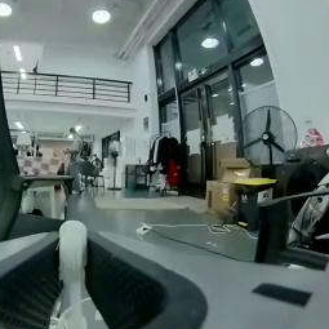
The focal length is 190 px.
**Question:** Find out if the spot at <98, 172> is farther than 4 meters from the camera
Answer yes or no.
**Answer:** yes

**Question:** What's the z-distance of the spot at <201, 0> from the camera?
**Answer:** 4.12 meters

**Question:** From the camera, how far is the spot at <4, 53>?
**Answer:** 4.39 meters

